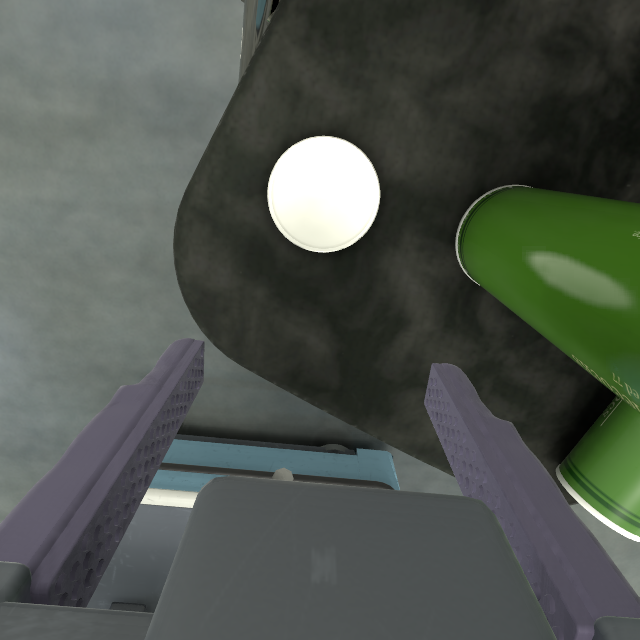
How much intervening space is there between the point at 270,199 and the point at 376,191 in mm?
66

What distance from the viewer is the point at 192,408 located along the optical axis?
87.9 centimetres

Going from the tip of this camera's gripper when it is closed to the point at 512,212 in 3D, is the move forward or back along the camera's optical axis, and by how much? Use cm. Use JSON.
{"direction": "forward", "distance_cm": 7.7}

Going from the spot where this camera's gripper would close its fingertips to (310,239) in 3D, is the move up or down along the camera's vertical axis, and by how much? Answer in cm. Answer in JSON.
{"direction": "up", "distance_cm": 7.1}

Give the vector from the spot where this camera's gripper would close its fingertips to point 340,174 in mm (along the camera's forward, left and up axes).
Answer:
(117, -14, 109)

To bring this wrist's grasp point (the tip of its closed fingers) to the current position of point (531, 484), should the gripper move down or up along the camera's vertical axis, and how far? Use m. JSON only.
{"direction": "down", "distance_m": 0.018}

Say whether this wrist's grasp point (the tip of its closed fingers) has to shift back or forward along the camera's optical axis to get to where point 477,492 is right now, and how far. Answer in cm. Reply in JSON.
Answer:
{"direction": "back", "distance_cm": 5.4}

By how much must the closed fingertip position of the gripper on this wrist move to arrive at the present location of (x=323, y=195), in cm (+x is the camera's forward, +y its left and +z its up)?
(12.2, -0.3, 9.7)

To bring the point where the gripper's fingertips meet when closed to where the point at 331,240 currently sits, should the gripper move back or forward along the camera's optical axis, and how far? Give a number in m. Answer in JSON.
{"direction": "forward", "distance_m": 0.131}

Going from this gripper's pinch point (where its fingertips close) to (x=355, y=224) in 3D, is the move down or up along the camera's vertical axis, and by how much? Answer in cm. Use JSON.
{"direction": "up", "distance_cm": 8.0}

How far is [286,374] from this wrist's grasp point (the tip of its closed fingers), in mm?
182

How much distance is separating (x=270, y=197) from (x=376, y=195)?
0.218 ft

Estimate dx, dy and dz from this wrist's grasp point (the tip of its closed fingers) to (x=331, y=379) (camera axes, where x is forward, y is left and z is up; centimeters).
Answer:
(18.0, -1.0, -2.6)

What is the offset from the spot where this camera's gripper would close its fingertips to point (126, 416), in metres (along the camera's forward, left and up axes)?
(-0.056, 0.046, -0.004)

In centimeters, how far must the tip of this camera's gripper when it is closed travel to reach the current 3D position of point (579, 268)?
10.3

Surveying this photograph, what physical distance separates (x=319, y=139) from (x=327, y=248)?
0.217 ft

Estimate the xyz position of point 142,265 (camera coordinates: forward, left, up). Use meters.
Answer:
(0.786, 0.302, 0.093)

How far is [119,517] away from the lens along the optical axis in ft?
0.309

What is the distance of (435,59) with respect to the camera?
276mm

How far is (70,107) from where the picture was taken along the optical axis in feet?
2.310
